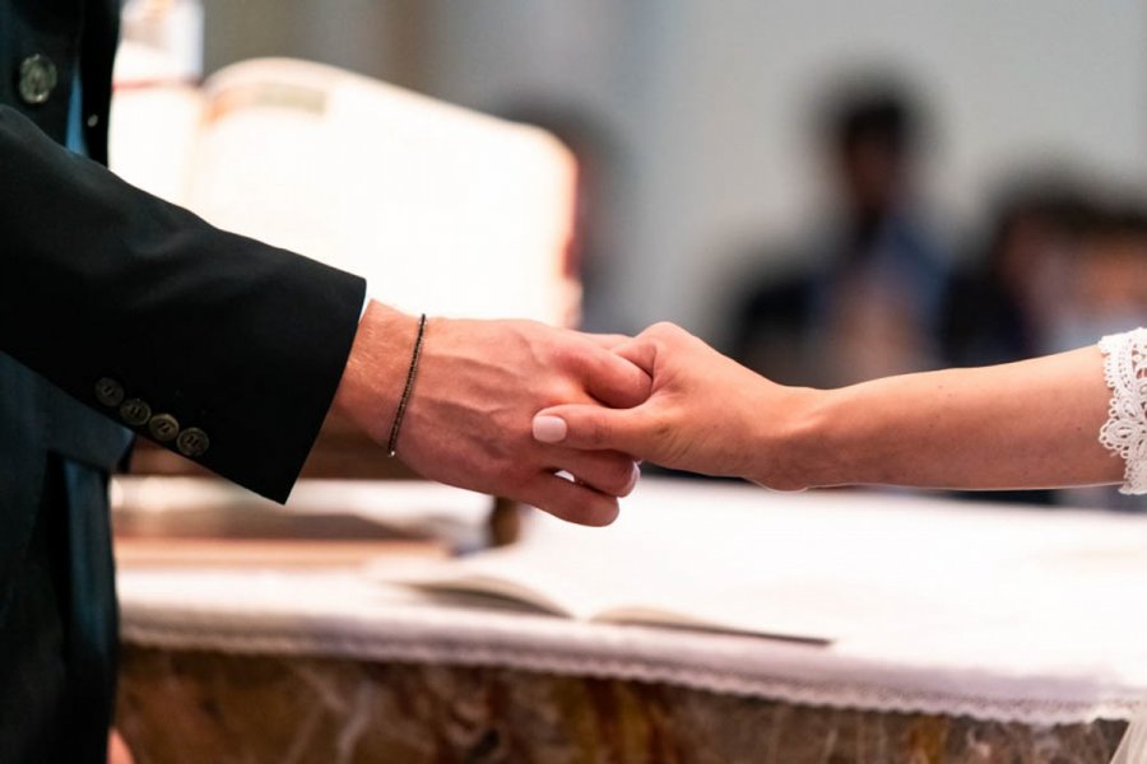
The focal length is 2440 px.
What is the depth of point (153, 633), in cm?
133.2
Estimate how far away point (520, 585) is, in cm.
128.7
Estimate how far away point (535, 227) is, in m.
1.57
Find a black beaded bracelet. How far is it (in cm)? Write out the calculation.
Location: (407, 387)
Endpoints: (389, 455), (425, 313)
Size in pixels = √((425 − 389)² + (455 − 313)²) = 146 px
Real size ≈ 7.3 cm
Depth = focal length × real size / size in pixels = 2440 × 7.3 / 146 = 122.0 cm
